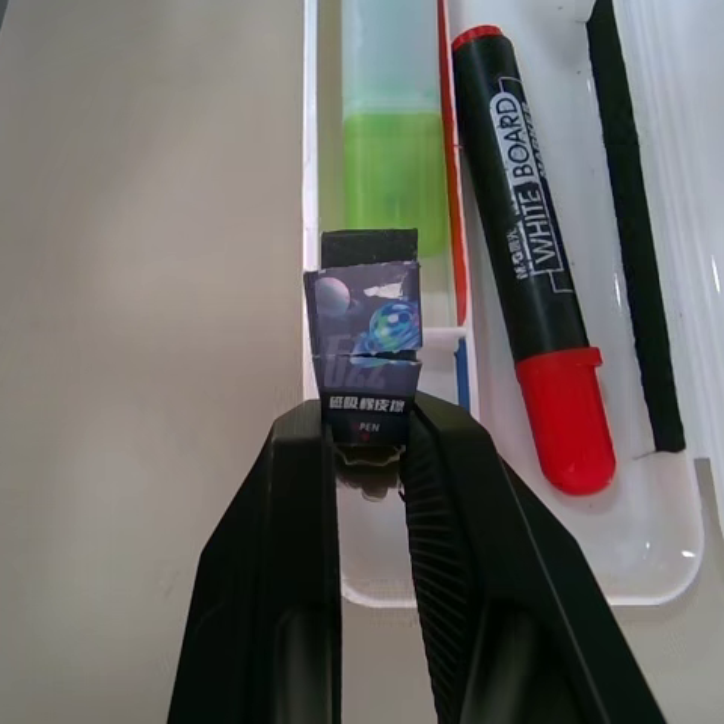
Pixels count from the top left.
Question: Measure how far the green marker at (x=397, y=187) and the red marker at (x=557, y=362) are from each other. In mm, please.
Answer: 57 mm

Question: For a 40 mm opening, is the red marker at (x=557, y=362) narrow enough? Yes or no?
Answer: yes

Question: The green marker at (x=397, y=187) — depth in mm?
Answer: 148 mm

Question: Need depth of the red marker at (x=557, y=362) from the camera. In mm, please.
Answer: 140 mm

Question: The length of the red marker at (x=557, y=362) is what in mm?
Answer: 123 mm

